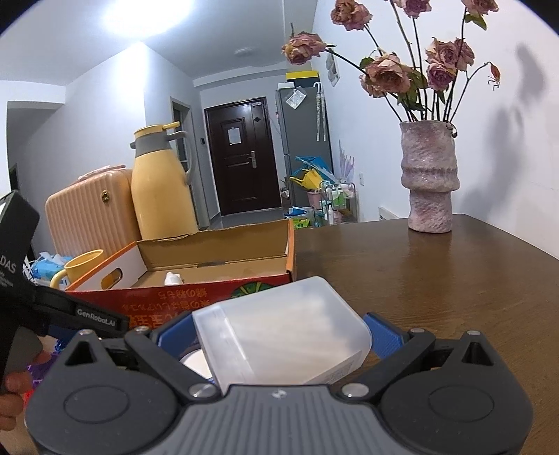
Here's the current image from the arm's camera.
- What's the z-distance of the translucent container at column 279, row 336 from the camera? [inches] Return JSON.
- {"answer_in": 4.6}
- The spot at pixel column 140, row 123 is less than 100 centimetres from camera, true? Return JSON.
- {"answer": false}
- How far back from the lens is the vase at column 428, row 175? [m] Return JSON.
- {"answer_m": 0.448}
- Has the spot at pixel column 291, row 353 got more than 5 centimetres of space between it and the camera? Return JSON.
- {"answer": true}
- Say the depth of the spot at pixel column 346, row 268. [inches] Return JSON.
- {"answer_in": 16.0}
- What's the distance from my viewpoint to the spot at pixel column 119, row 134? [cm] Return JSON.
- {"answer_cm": 234.8}
